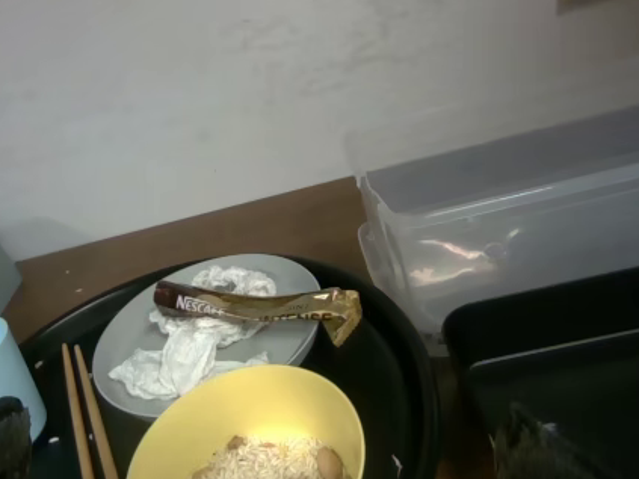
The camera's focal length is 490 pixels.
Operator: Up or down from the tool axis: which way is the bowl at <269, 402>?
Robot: In the end effector's frame, the vertical direction toward the bowl at <269, 402> is down.
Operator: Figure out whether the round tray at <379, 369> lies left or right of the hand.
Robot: Measured against the claw, the round tray at <379, 369> lies right.
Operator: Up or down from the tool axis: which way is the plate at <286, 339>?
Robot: In the gripper's own frame, the vertical direction toward the plate at <286, 339> is down.
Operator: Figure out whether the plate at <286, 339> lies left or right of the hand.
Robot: Measured against the claw, the plate at <286, 339> lies right.
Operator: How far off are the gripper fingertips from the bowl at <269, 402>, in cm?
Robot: The distance from the fingertips to the bowl at <269, 402> is 17.9 cm.
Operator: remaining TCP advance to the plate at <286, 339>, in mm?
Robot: The remaining forward travel before the fingers are even with the plate at <286, 339> is 240 mm.
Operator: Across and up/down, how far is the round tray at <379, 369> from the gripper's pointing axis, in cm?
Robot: The alignment correction needed for the round tray at <379, 369> in the gripper's own frame is 7.8 cm to the right and 13.8 cm down.
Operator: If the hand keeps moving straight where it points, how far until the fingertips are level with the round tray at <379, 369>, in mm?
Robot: To be level with the round tray at <379, 369>, the gripper must still advance 189 mm.
